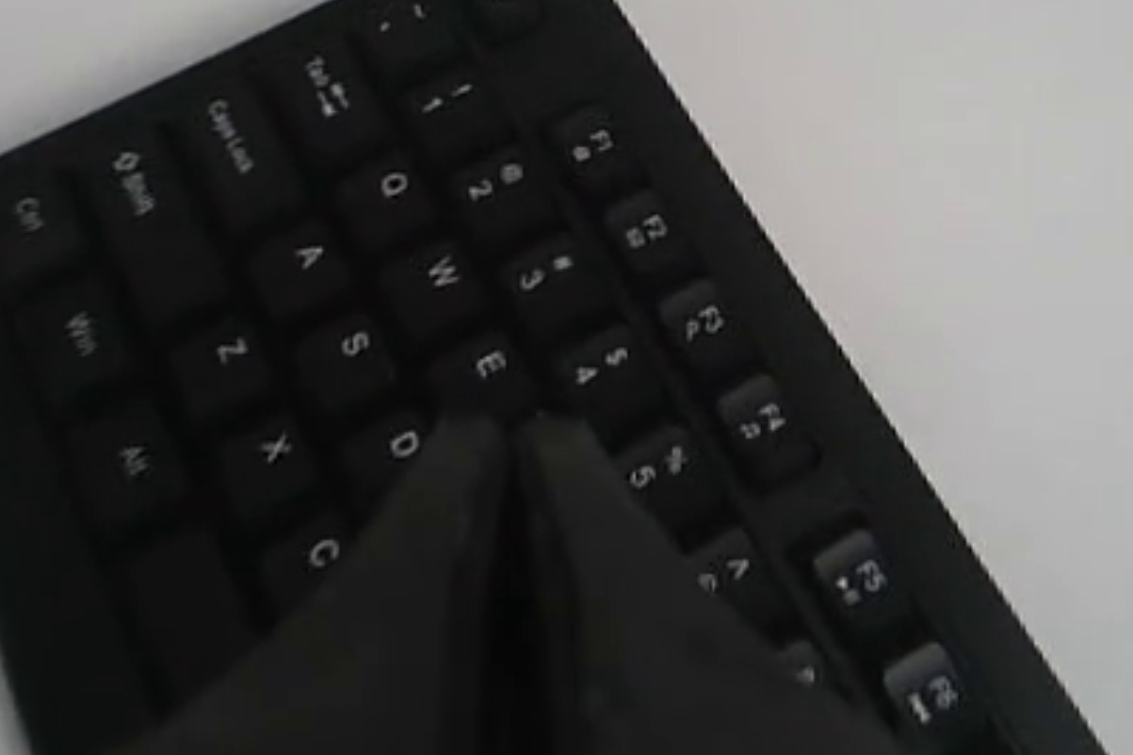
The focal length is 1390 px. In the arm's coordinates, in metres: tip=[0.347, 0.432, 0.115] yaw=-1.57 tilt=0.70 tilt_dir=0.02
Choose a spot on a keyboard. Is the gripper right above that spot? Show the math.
Keyboard: pixel (199, 312)
Where the gripper would land: (489, 647)
Offset right in the image ≈ -0.051 m
Offset up in the image ≈ 0.054 m
Image right, in the arm's axes = (cos(yaw), sin(yaw)) = (cos(-1.57), sin(-1.57)) = (0.001, -1.000)
Image up, in the arm's axes = (-sin(yaw), cos(yaw)) = (1.000, 0.001)
Move = offset right · image right + offset up · image up = -0.051 · (0.001, -1.000) + 0.054 · (1.000, 0.001) = (0.054, 0.051) m
New position = tip + move = (0.347, 0.432) + (0.054, 0.051) = (0.401, 0.483) m
Distance to move = √(0.054² + 0.051²) = 0.074 m
Lined up (within 0.02 m)? 0.074 ≥ 0.02, so no
